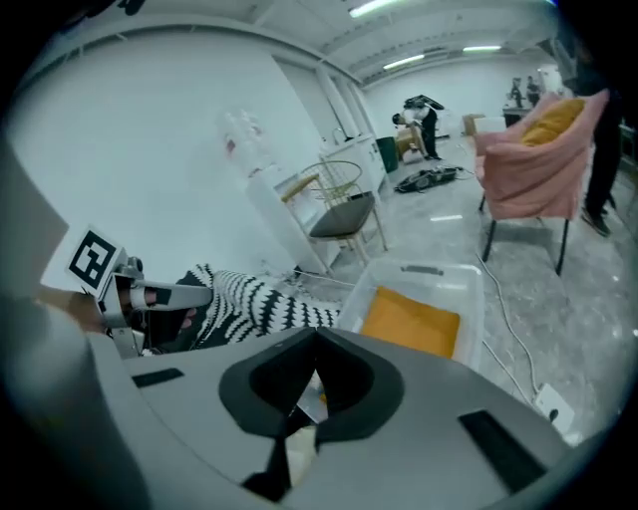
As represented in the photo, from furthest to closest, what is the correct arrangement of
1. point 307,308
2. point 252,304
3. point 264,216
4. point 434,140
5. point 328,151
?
point 434,140, point 328,151, point 264,216, point 307,308, point 252,304

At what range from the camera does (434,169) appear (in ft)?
4.73

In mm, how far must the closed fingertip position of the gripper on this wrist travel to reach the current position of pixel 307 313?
370

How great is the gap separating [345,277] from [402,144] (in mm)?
3796

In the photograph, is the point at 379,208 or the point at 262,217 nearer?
the point at 262,217

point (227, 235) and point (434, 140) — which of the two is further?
point (434, 140)

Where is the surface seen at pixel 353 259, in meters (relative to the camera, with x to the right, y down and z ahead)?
(0.298, 0.056, 1.198)

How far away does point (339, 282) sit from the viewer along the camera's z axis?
1070 millimetres

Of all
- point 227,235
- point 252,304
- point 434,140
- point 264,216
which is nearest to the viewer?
point 252,304

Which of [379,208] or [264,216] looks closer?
[264,216]

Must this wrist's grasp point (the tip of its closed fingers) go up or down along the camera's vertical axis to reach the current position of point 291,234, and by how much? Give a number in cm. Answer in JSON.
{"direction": "up", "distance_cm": 18.1}

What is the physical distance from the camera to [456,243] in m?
0.80

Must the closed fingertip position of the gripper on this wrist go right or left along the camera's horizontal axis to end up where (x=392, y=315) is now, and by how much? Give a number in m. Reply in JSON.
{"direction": "right", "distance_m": 0.310}

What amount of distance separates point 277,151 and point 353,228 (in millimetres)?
775

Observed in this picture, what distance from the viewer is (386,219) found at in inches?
55.84

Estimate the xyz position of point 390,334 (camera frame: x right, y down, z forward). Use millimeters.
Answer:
(273, 303, 486)

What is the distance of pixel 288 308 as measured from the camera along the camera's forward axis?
0.40 m

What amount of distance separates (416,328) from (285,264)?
103.5 centimetres

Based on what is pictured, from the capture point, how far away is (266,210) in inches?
39.73

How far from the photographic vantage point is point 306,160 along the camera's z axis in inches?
58.83

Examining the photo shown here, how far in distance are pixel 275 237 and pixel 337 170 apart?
1.18 m

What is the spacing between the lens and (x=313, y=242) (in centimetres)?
93.0

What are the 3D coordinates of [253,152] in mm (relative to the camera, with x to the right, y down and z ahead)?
(-397, -632, 814)

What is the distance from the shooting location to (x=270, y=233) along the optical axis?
116.5 centimetres

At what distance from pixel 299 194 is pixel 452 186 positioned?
1713 mm

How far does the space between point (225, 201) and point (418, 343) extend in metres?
1.27

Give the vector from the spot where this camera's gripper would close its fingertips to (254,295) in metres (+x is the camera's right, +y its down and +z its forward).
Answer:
(-0.161, 0.064, 0.279)
